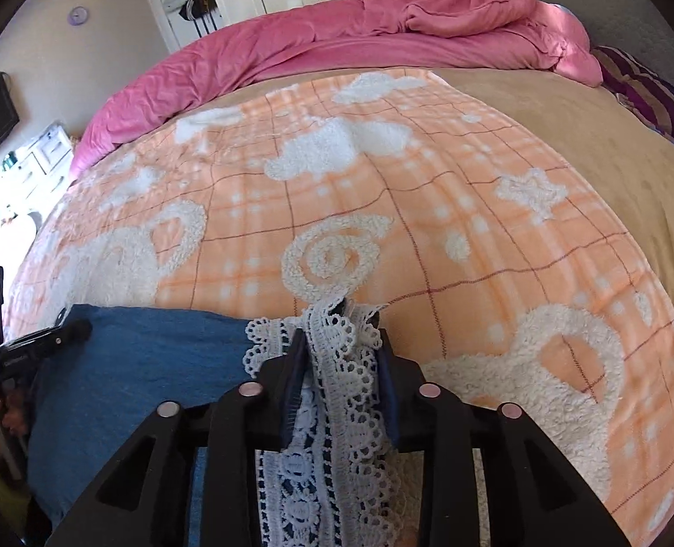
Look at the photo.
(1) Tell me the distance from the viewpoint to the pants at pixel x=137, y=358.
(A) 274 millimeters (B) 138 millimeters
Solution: B
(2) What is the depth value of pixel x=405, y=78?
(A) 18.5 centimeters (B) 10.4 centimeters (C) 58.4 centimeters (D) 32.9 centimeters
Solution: D
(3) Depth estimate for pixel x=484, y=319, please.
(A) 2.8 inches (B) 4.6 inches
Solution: B
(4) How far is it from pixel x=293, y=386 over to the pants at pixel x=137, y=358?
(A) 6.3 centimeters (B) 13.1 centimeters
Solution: B
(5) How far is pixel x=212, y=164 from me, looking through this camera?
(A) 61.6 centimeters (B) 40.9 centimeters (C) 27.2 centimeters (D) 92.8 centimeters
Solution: C
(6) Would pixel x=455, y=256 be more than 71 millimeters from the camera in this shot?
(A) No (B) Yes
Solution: B
